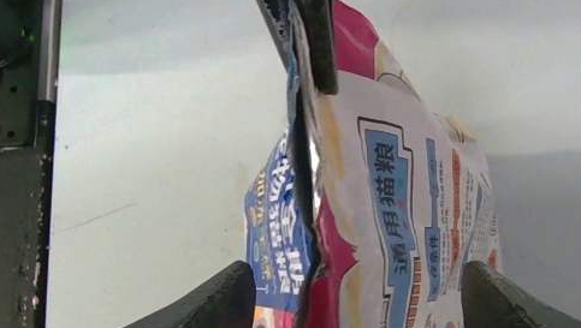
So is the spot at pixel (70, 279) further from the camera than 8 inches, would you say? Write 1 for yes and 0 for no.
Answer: 1
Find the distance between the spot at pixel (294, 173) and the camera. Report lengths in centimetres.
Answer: 15.4 centimetres
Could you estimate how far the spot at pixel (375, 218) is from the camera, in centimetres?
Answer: 17.1 centimetres
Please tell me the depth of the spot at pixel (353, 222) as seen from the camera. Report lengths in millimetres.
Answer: 157 millimetres
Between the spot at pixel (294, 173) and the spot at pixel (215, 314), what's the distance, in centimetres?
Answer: 5.4 centimetres
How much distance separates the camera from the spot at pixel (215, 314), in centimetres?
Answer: 11.2 centimetres
